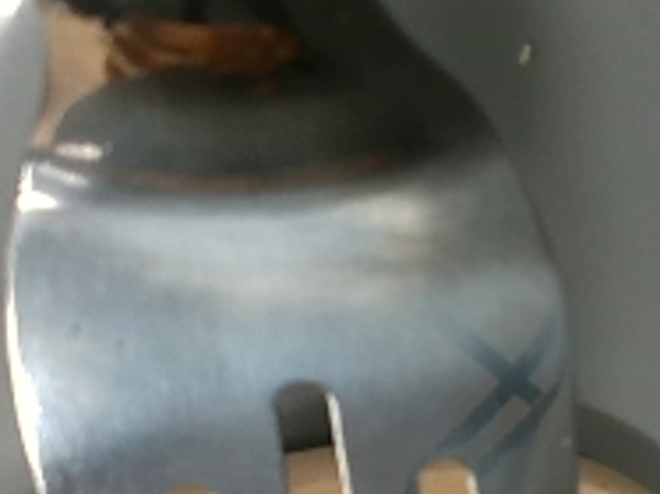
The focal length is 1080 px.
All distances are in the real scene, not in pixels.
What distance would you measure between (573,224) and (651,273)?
1.6cm

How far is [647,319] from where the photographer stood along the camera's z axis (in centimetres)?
16.0

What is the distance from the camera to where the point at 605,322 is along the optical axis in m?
0.16

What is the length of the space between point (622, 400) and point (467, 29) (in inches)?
2.59

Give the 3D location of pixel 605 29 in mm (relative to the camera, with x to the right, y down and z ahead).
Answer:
(36, -29, 140)

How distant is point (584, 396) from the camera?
0.541 ft

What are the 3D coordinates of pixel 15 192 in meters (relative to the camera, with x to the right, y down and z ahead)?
(-0.038, -0.007, 0.139)

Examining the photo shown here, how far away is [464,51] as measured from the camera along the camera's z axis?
13.8 cm

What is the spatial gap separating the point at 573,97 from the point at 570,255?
0.94 inches

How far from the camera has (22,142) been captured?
0.448ft

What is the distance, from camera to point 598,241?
6.03 inches

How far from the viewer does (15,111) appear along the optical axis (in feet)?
0.44

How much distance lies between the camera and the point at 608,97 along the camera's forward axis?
5.66 inches

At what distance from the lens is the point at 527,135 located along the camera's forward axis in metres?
0.14

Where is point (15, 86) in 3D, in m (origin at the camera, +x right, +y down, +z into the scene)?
(-0.037, -0.019, 0.133)
